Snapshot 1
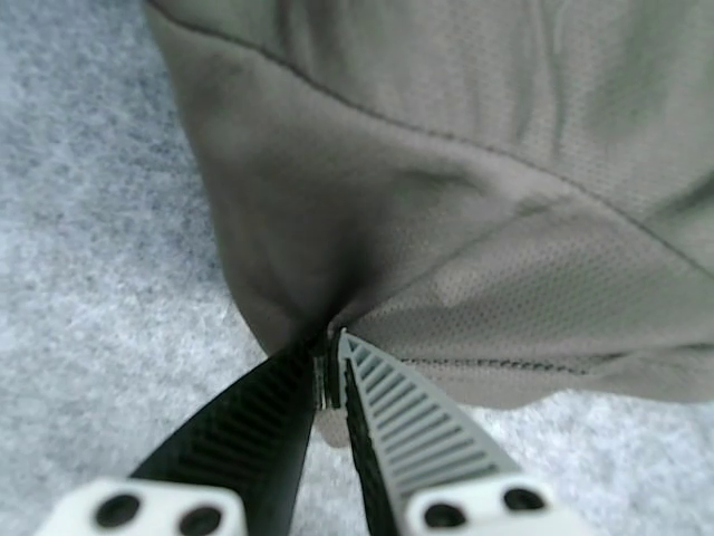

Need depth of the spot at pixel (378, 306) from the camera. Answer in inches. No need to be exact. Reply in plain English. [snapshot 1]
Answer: Relative to the camera, the spot at pixel (378, 306) sits at a depth of 5 inches.
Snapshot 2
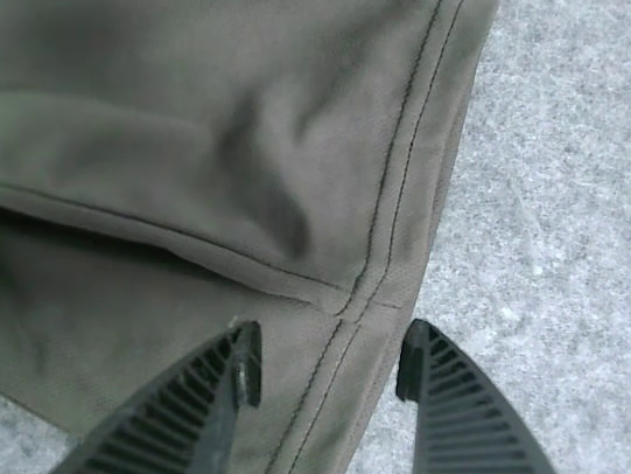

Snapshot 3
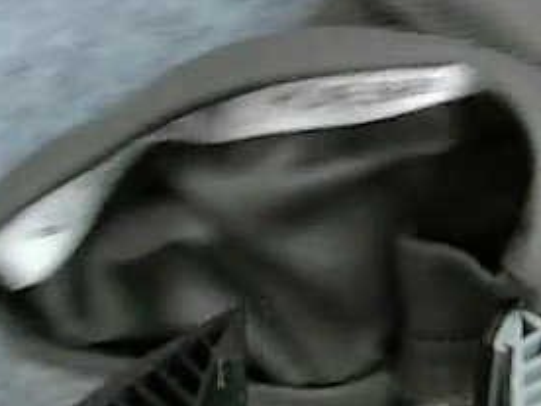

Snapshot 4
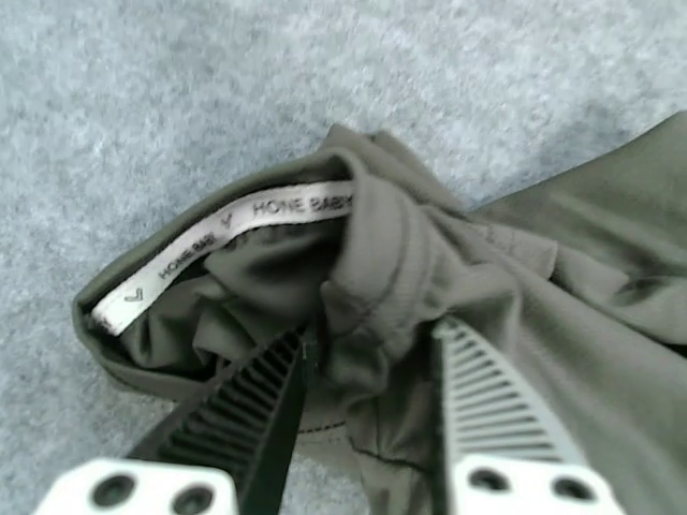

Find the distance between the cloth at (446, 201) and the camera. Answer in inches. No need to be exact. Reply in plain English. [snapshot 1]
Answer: The range from the camera to the cloth at (446, 201) is 5 inches.
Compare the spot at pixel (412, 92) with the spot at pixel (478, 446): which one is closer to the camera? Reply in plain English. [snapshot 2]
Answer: Between the spot at pixel (412, 92) and the spot at pixel (478, 446), the one that comes first in depth is the spot at pixel (478, 446).
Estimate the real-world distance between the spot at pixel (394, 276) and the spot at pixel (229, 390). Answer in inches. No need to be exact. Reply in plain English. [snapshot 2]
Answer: In the real scene, the spot at pixel (394, 276) and the spot at pixel (229, 390) are separated by 3 inches, point to point.
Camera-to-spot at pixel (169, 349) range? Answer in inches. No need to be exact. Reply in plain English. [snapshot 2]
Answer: The distance from the camera to the spot at pixel (169, 349) is 6 inches.
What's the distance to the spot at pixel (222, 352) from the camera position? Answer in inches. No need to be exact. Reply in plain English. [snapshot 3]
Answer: The spot at pixel (222, 352) sits 5 inches from the camera.
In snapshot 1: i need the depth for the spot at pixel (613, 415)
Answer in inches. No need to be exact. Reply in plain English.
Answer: The z-distance from the camera to the spot at pixel (613, 415) is 5 inches.
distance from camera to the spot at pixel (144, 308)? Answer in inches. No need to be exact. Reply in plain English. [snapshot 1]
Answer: Relative to the camera, the spot at pixel (144, 308) sits at a depth of 5 inches.
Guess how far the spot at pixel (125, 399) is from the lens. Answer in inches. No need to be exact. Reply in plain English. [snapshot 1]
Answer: The distance from the camera to the spot at pixel (125, 399) comes out to 5 inches.
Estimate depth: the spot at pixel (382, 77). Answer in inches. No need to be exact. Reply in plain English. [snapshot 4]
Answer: The depth of the spot at pixel (382, 77) is 7 inches.
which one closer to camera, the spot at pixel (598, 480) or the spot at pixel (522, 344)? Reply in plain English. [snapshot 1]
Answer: Of the spot at pixel (598, 480) and the spot at pixel (522, 344), the camera is closer to the spot at pixel (522, 344).
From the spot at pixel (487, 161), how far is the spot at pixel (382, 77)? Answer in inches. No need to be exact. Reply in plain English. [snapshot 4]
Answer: The spot at pixel (382, 77) lies at a distance from the spot at pixel (487, 161) of about 2 inches.
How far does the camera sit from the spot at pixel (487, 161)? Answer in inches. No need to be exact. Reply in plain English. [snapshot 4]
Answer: The estimated depth of the spot at pixel (487, 161) from the camera is 7 inches.
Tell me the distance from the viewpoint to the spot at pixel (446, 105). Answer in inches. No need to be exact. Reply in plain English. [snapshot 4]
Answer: The spot at pixel (446, 105) has a depth from the camera of 7 inches.
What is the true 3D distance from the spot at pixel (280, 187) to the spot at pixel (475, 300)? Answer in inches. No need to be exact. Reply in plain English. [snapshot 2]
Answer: The spot at pixel (280, 187) and the spot at pixel (475, 300) sit about 3 inches from each other.
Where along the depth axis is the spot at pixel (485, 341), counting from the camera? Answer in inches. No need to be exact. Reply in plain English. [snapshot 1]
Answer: Relative to the camera, the spot at pixel (485, 341) sits at a depth of 5 inches.
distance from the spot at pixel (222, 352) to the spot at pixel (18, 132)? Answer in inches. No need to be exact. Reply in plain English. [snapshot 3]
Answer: The spot at pixel (18, 132) lies at a distance from the spot at pixel (222, 352) of about 3 inches.
